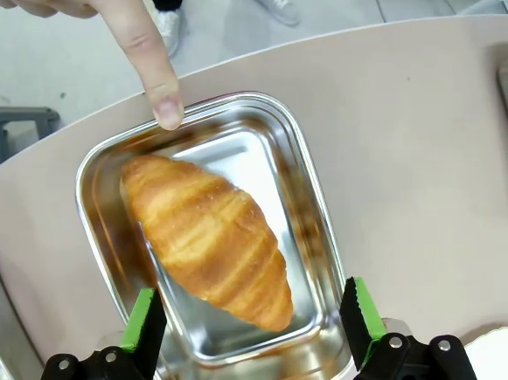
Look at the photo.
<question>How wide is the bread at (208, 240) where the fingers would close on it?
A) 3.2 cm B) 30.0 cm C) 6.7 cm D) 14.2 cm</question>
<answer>C) 6.7 cm</answer>
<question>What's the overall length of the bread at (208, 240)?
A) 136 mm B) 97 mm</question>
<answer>A) 136 mm</answer>
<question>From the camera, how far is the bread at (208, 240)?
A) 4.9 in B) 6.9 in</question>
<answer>B) 6.9 in</answer>
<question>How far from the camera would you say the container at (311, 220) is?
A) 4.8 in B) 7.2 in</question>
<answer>B) 7.2 in</answer>
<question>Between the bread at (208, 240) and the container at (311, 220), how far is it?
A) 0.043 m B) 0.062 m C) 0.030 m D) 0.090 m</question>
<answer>B) 0.062 m</answer>
